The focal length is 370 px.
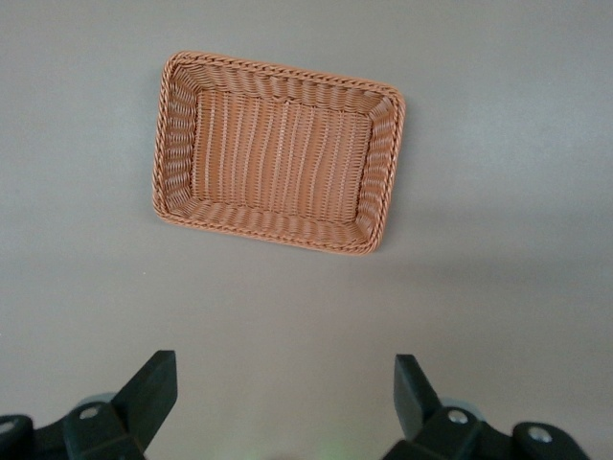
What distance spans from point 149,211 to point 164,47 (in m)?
0.257

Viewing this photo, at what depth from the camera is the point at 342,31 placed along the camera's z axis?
55.6cm

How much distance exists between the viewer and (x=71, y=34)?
568 mm

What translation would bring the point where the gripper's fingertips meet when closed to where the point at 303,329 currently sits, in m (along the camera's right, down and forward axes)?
(-0.001, 0.102, 0.478)

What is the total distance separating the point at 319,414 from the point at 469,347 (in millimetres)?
292

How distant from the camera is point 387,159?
1.728 feet

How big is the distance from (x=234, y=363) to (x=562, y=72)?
0.709m

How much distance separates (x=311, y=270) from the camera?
0.623 metres

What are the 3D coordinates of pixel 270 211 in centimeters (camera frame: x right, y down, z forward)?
(-6.3, -3.7, 60.3)

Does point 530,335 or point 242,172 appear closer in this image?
point 242,172

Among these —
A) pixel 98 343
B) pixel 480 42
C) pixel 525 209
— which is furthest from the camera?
pixel 98 343

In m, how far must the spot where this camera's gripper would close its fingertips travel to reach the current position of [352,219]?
0.452

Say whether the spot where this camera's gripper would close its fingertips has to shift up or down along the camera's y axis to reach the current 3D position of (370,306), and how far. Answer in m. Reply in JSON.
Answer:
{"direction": "down", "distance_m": 0.060}

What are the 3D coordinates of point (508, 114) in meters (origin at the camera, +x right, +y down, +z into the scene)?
(0.307, -0.185, 0.569)

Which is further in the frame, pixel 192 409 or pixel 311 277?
pixel 192 409

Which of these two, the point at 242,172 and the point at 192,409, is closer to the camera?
the point at 242,172

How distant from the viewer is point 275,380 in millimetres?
661

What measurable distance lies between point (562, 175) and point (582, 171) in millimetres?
31

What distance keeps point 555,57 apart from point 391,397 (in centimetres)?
60.8

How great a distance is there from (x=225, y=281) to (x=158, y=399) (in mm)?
506

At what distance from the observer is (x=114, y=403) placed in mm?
115

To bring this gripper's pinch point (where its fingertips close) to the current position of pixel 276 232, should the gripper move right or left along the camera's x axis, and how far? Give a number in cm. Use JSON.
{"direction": "left", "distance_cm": 4.0}

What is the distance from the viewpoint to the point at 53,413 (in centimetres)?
68.7

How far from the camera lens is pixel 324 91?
0.535m

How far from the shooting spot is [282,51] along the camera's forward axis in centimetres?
56.3

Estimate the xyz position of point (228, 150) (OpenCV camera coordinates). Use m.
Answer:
(-0.128, -0.132, 0.588)

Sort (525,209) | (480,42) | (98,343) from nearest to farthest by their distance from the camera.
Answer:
(480,42)
(525,209)
(98,343)
